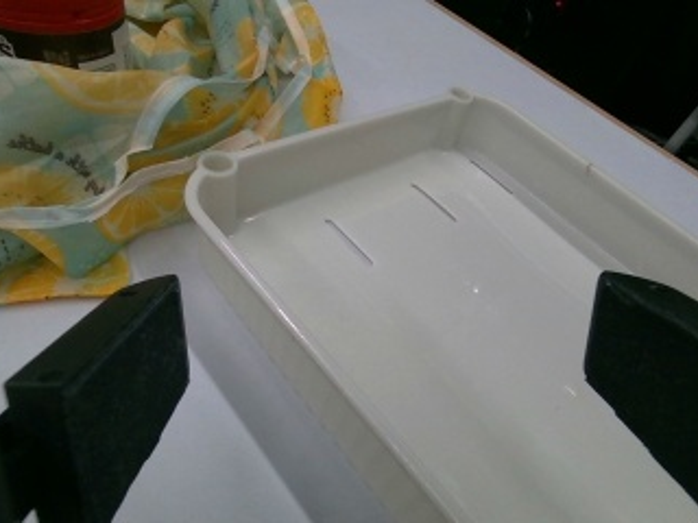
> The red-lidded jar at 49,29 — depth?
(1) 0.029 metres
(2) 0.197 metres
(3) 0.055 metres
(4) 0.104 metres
(2) 0.197 metres
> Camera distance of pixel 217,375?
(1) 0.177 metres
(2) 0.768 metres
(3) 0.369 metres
(1) 0.177 metres
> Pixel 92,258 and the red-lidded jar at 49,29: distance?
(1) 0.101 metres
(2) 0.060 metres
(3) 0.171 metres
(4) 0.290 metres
(1) 0.101 metres
